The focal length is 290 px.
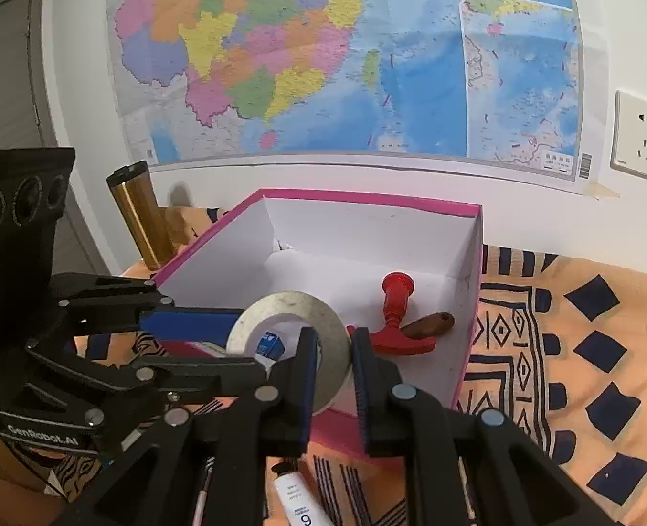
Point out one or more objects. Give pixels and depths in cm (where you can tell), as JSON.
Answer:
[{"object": "orange patterned cloth", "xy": [560, 345], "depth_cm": 23.2}, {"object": "thin pen", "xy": [199, 517]}, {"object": "grey tape roll", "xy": [292, 312], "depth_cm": 13.0}, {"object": "pink box", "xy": [369, 197], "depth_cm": 32.6}, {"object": "gold flask", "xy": [142, 216], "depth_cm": 44.1}, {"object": "red toy hammer", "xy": [397, 316], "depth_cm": 28.3}]

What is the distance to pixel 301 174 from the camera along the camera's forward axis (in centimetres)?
40.9

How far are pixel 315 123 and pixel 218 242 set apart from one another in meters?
0.20

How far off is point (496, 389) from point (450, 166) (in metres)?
0.24

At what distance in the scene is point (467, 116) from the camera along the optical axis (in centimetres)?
25.5

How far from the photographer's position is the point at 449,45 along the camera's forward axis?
217mm

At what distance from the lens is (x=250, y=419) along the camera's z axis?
0.07 meters

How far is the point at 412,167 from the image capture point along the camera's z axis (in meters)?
0.32

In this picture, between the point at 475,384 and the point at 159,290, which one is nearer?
the point at 475,384

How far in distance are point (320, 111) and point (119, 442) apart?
373mm

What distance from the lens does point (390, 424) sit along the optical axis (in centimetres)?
7.0

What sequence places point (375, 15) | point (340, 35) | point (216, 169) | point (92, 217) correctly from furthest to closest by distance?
point (92, 217), point (216, 169), point (340, 35), point (375, 15)

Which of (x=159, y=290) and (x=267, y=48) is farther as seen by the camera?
(x=267, y=48)

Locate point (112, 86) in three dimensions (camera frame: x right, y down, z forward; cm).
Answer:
(-56.0, -46.1, 51.4)

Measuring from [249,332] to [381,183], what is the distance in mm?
281

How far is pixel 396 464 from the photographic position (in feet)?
0.56

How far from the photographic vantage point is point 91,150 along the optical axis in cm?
77.3

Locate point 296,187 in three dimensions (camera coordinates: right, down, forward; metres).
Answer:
(-0.040, -0.112, 0.424)
